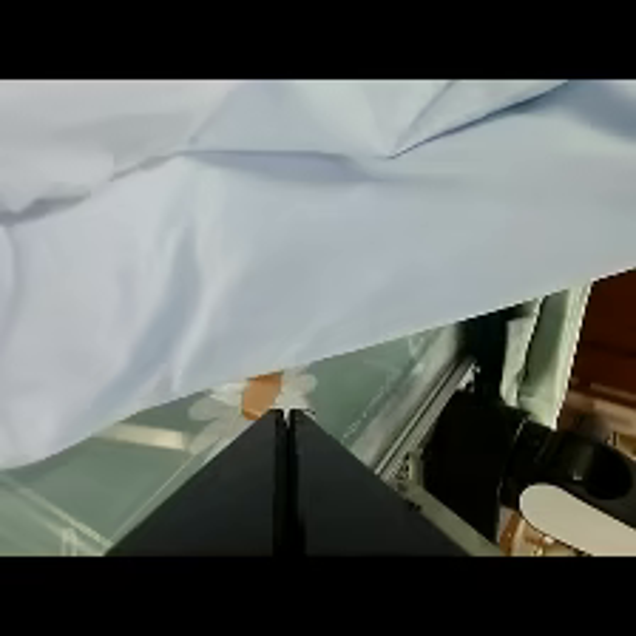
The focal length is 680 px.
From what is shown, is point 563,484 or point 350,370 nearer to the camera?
point 350,370

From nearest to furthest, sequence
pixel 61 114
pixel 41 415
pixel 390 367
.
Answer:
pixel 61 114 → pixel 41 415 → pixel 390 367

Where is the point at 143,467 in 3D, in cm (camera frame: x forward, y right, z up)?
(31.5, -7.0, -6.4)

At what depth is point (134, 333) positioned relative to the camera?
283 mm

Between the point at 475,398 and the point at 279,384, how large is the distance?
301mm

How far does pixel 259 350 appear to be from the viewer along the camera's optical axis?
0.347 metres

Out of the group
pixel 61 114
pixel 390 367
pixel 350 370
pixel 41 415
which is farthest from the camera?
pixel 390 367

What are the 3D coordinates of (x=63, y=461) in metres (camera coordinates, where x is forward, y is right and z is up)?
(0.273, -0.093, -0.053)

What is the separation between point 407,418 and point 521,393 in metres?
0.181

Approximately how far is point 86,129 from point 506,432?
46.4cm

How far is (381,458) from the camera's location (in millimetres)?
573

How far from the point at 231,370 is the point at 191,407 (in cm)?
2.6

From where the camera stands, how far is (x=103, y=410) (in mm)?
280

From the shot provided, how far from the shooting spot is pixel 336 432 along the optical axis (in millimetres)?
486

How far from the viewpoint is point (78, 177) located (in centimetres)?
23.9

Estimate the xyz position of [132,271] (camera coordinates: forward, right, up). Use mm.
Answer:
(273, -66, 23)

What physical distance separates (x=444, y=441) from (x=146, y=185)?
0.421 m

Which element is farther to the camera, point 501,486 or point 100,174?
point 501,486

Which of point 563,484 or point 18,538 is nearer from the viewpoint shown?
point 18,538

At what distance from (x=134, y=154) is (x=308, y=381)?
20.9cm

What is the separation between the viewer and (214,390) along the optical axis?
0.346 meters

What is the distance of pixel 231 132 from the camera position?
0.292 meters

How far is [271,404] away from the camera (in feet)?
1.301
